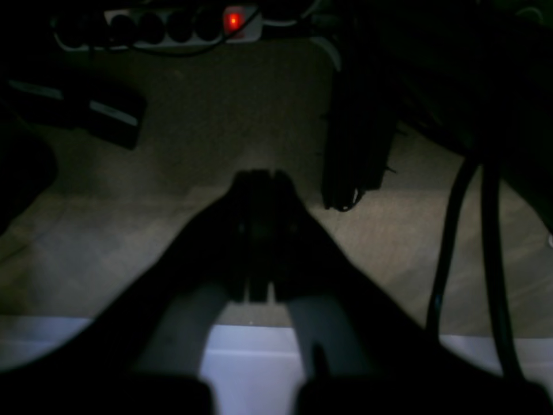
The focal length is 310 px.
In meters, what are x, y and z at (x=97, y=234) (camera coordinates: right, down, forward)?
(-0.445, 0.066, 0.745)

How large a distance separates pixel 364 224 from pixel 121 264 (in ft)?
2.08

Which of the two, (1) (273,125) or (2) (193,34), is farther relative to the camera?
(1) (273,125)

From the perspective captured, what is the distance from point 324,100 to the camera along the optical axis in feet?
1.83

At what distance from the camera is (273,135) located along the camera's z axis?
59.6 centimetres

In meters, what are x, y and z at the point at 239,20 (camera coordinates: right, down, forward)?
(-0.043, -0.216, 0.360)

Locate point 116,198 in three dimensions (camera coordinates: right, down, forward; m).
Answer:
(-0.362, -0.020, 0.680)

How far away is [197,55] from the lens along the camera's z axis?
1.635ft

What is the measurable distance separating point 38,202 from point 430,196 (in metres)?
0.89

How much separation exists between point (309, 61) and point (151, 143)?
0.33 metres

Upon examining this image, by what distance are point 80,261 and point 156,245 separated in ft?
0.76

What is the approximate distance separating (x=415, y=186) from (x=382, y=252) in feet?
0.65

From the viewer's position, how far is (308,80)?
53.9 cm

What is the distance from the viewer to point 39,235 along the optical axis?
29.43 inches

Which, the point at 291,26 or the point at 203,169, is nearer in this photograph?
the point at 291,26

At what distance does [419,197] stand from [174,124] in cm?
53.9

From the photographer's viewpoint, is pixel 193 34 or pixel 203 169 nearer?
pixel 193 34

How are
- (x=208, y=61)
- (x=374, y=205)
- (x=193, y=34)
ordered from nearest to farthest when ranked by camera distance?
(x=193, y=34) < (x=208, y=61) < (x=374, y=205)

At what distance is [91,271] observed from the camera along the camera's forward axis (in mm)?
827

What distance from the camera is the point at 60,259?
79.9cm

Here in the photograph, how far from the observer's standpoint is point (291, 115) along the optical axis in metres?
0.57

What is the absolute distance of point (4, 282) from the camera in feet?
2.82

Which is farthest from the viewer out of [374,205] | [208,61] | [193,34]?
[374,205]
